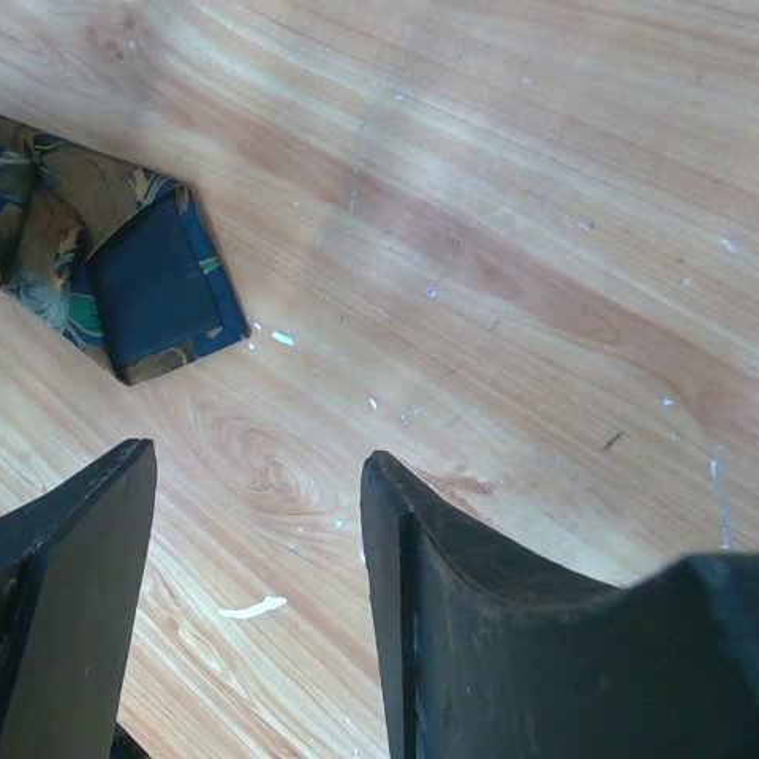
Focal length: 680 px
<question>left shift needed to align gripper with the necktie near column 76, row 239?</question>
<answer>yes</answer>
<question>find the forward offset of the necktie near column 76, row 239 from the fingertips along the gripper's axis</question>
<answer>125 mm</answer>
